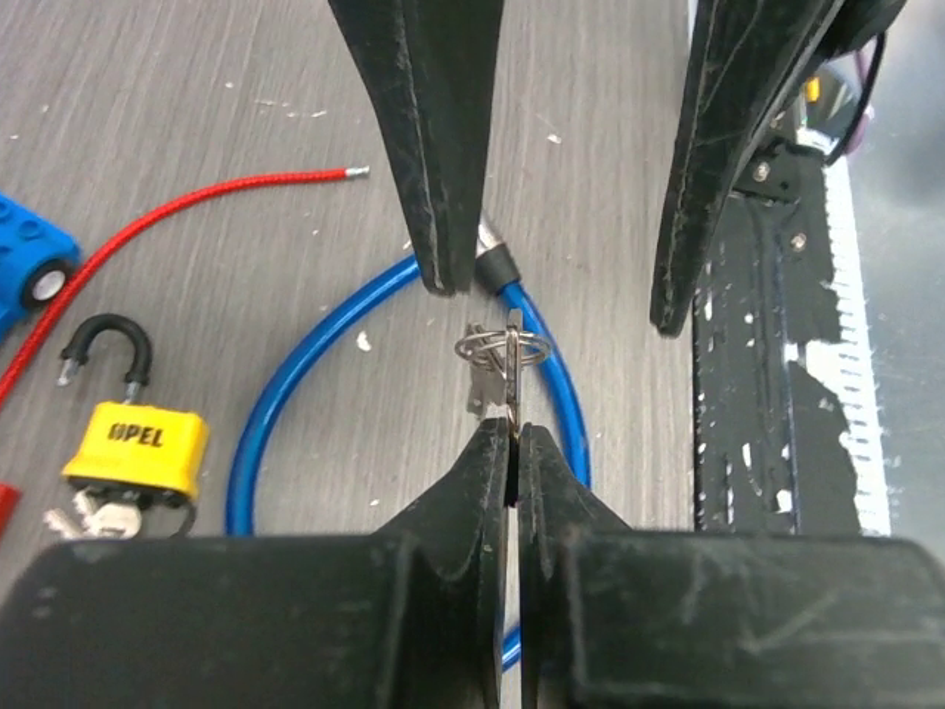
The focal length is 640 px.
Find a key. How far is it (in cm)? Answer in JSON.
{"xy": [114, 517], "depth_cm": 26.3}
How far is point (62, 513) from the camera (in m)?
0.273
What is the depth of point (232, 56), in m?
0.368
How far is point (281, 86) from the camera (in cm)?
37.1
